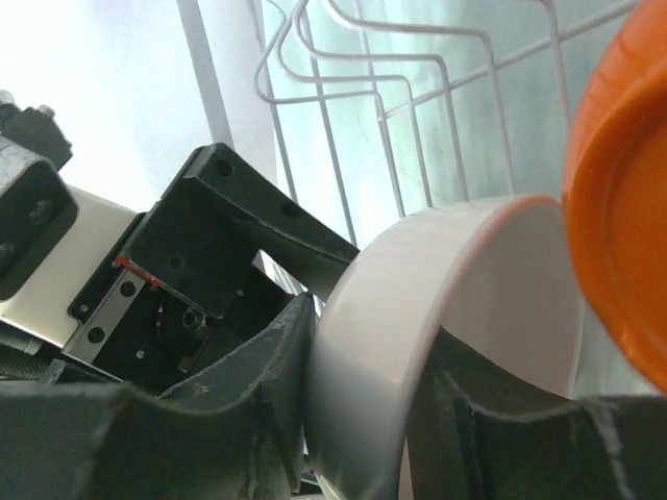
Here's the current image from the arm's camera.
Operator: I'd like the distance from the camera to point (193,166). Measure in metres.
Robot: 0.19 m.
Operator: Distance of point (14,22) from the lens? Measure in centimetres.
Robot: 47 cm.
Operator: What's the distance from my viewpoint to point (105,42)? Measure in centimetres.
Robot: Maybe 51 cm.
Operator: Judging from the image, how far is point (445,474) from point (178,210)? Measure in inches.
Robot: My estimate is 6 in.
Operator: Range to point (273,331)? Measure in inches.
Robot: That's 4 in.
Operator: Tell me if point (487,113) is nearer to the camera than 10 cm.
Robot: No
